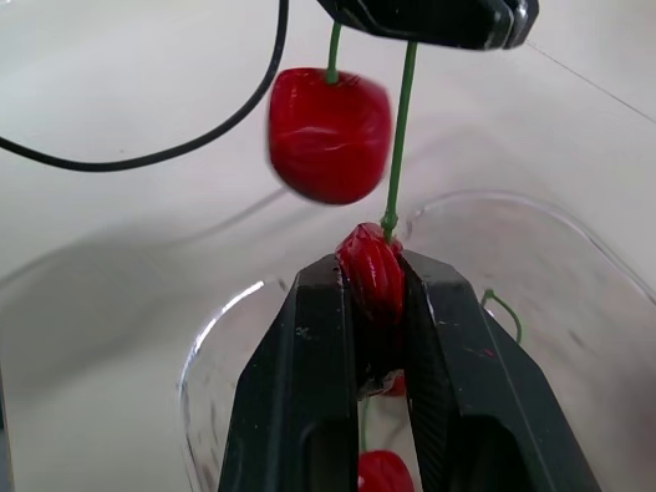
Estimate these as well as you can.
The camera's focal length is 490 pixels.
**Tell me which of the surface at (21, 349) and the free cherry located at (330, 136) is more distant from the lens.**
surface at (21, 349)

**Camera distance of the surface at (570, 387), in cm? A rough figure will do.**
20

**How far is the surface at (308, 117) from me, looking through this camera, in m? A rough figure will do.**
0.09

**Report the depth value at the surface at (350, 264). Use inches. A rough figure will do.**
3

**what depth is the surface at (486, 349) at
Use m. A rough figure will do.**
0.06

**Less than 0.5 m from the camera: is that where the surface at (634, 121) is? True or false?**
True

